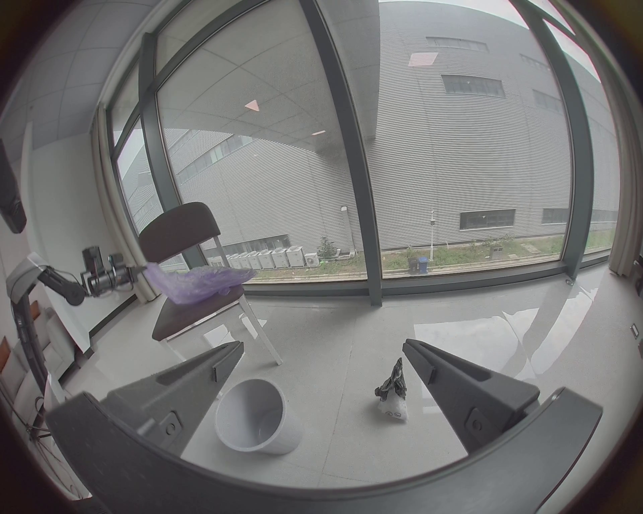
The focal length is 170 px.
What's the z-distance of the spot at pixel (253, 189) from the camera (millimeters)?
1005 millimeters
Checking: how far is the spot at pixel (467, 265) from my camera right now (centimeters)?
81.1 centimeters
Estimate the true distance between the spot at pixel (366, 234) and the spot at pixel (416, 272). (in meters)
0.431 meters
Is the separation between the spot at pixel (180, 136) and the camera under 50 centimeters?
no
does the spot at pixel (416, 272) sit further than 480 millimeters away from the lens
yes
